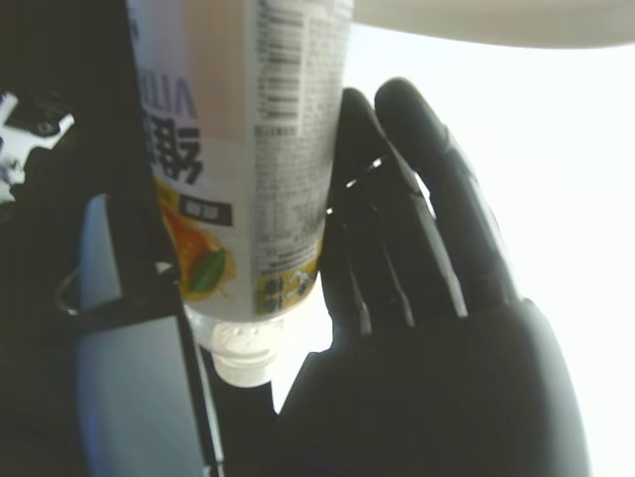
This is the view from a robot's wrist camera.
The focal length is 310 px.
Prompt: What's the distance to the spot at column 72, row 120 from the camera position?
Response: 24.4 centimeters.

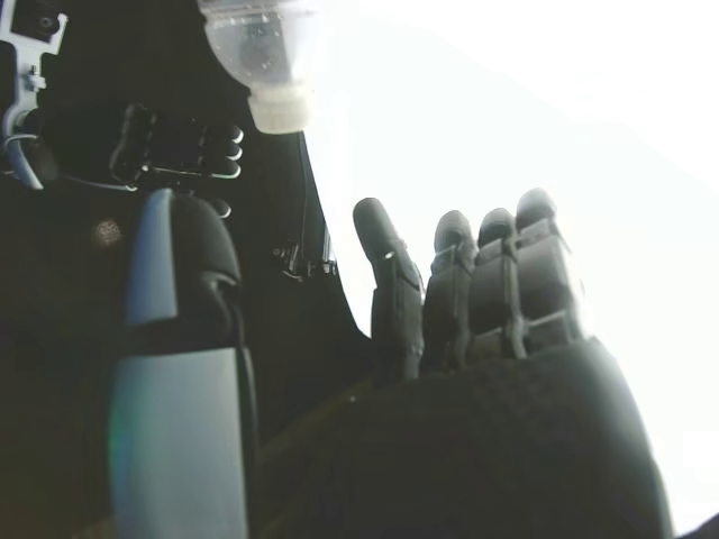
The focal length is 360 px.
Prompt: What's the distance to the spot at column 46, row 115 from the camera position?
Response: 30.3 centimeters.

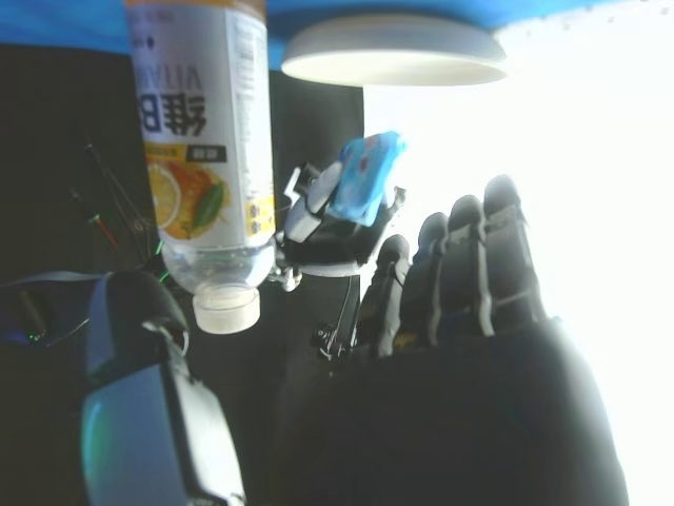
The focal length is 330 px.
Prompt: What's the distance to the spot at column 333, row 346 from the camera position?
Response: 61.8 centimeters.

